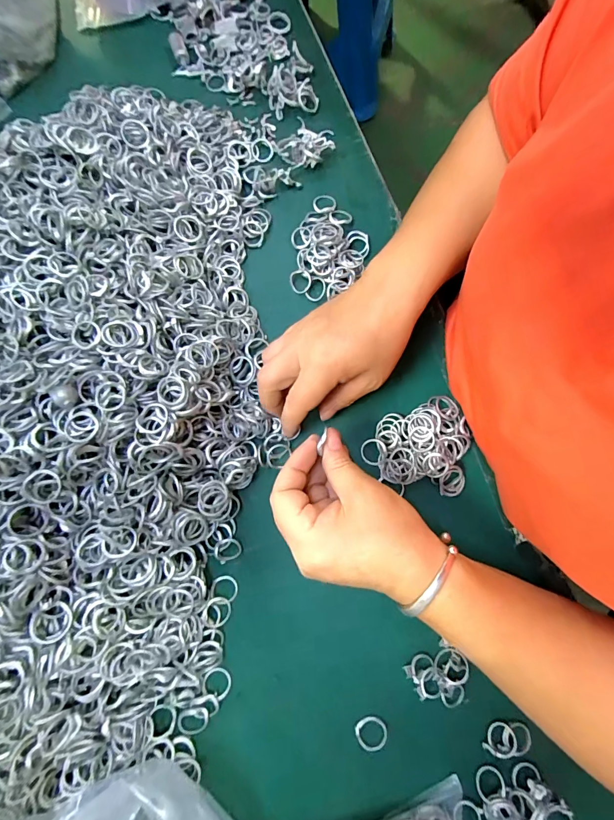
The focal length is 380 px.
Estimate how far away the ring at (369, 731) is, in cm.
27.5
